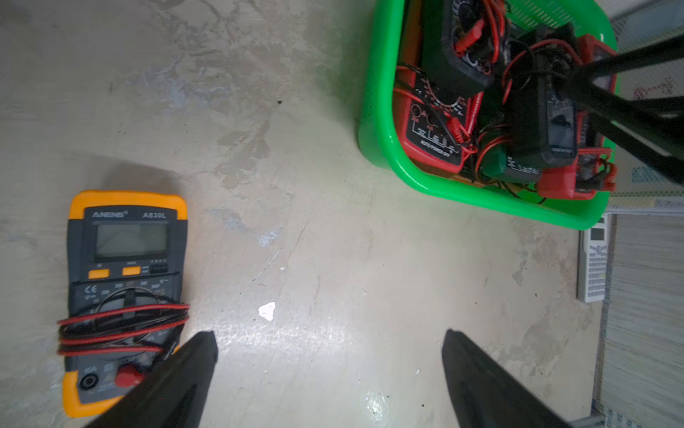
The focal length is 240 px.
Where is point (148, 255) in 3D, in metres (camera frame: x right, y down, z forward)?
(-0.135, 0.034, 0.177)

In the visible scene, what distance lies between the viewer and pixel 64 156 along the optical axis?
0.18 metres

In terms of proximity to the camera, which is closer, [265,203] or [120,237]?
[120,237]

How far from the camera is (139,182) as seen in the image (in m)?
0.20

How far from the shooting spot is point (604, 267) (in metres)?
0.51

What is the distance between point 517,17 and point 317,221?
351 millimetres

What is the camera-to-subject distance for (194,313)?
21.6 centimetres

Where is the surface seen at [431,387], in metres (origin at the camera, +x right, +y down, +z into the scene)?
(0.140, 0.233, 0.331)

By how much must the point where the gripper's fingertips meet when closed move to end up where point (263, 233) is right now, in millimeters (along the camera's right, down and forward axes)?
(-67, -26, 143)

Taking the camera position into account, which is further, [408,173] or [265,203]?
[265,203]

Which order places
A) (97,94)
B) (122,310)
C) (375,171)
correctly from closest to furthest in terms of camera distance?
(122,310) → (97,94) → (375,171)

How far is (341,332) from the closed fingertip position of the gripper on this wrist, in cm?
19.8

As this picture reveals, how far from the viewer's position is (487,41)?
17.8cm

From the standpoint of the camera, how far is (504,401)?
0.06m

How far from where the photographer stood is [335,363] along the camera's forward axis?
27.2 centimetres

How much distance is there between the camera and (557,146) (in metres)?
0.21

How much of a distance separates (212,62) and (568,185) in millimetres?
399

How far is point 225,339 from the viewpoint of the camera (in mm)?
226

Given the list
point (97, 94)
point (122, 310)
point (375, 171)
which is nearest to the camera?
point (122, 310)

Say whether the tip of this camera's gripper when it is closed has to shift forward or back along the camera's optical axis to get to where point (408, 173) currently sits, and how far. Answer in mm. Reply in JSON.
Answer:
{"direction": "forward", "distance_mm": 95}

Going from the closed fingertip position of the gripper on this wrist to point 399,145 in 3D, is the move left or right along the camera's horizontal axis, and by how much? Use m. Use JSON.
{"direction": "right", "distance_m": 0.054}

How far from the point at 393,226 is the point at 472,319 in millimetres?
203

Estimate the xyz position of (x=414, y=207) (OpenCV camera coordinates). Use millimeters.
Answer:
(110, 0, 314)

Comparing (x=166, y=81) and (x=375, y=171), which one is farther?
(x=375, y=171)

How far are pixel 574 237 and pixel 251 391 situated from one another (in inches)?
24.79

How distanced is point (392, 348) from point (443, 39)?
0.31 m

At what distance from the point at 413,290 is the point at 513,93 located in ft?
0.76
